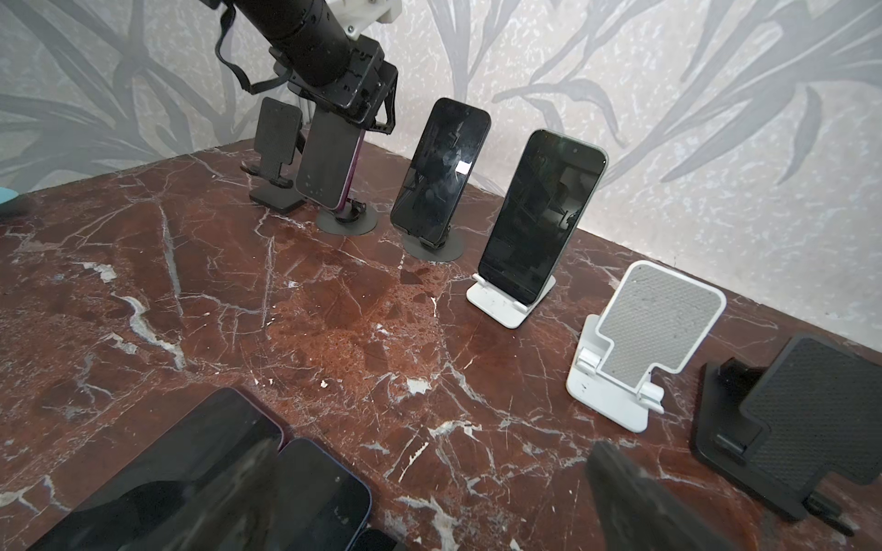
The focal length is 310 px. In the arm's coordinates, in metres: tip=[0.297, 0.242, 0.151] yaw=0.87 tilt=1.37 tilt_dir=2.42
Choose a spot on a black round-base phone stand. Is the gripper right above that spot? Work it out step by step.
Black round-base phone stand: at (347, 221)
Spot straight below the gripper: below the image
Gap right in the image ≈ -0.107 m
Gap up in the image ≈ 0.335 m
Image right, in the arm's axes = (cos(yaw), sin(yaw)) = (cos(0.87), sin(0.87)) = (0.645, 0.764)
Image up, in the arm's axes = (-sin(yaw), cos(yaw)) = (-0.764, 0.645)
Move = gap right * image right + gap up * image up = -0.107 * (0.645, 0.764) + 0.335 * (-0.764, 0.645) = (-0.325, 0.134) m
New position = tip + move = (0.297, 0.242) + (-0.325, 0.134) = (-0.028, 0.376) m
Length of the move = sqrt((-0.325)^2 + 0.134^2) = 0.352 m
Lined up (within 0.02 m)? 0.352 >= 0.02, so no
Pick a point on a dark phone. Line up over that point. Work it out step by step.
Dark phone: at (329, 162)
Spot straight below the gripper: below the image
Gap right in the image ≈ -0.120 m
Gap up in the image ≈ 0.319 m
Image right, in the arm's axes = (cos(yaw), sin(yaw)) = (cos(0.87), sin(0.87)) = (0.645, 0.764)
Image up, in the arm's axes = (-sin(yaw), cos(yaw)) = (-0.764, 0.645)
Move = gap right * image right + gap up * image up = -0.120 * (0.645, 0.764) + 0.319 * (-0.764, 0.645) = (-0.321, 0.114) m
New position = tip + move = (0.297, 0.242) + (-0.321, 0.114) = (-0.024, 0.356) m
Length of the move = sqrt((-0.321)^2 + 0.114^2) = 0.341 m
Already lined up (within 0.02 m)? 0.341 >= 0.02, so no
